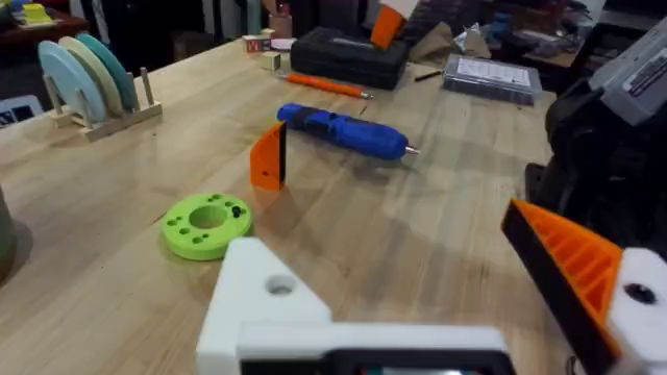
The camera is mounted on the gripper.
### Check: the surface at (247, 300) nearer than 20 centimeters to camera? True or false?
true

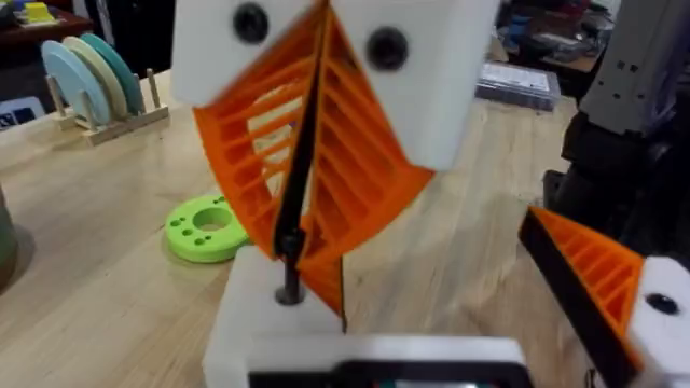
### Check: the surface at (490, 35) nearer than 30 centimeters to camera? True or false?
true

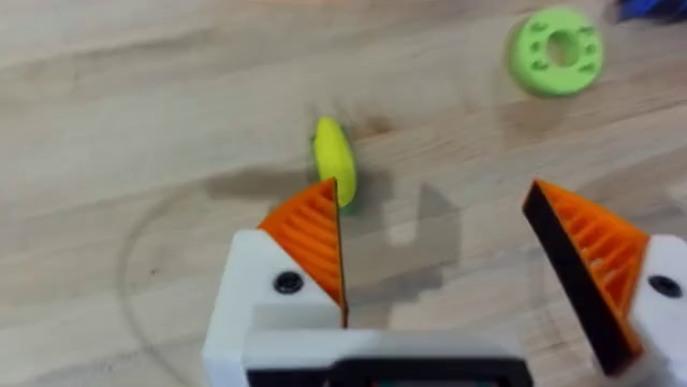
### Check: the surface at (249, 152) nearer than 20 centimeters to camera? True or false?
false

